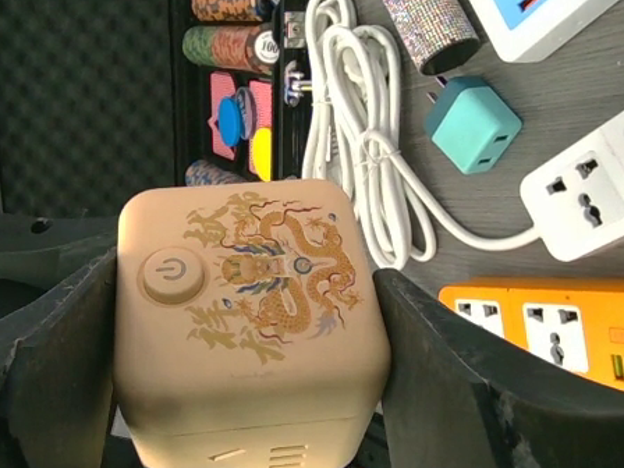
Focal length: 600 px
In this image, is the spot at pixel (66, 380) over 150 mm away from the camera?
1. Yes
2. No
2. No
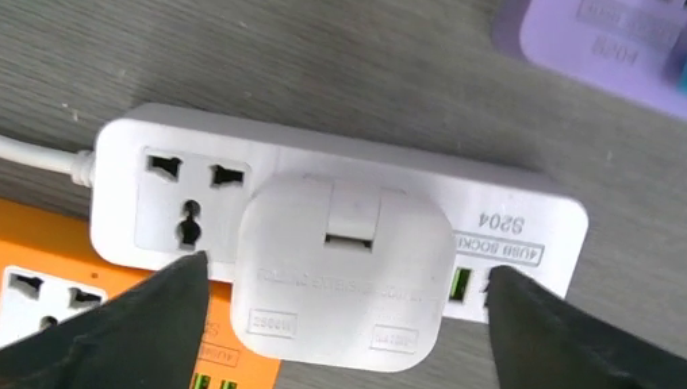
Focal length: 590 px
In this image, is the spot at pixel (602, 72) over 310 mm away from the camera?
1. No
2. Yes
1. No
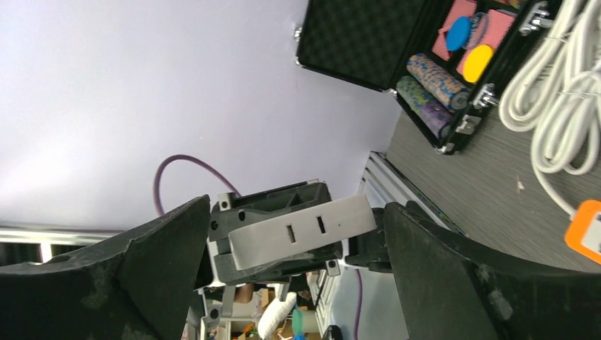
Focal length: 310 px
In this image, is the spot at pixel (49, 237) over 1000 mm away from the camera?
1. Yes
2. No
2. No
